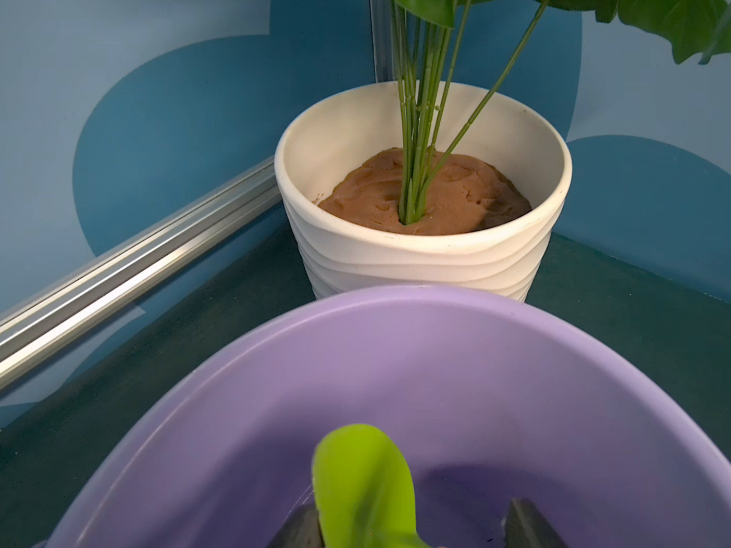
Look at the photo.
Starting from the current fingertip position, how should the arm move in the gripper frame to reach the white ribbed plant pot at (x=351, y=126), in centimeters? left: 5.3, then up: 8.3, then forward: 25.6
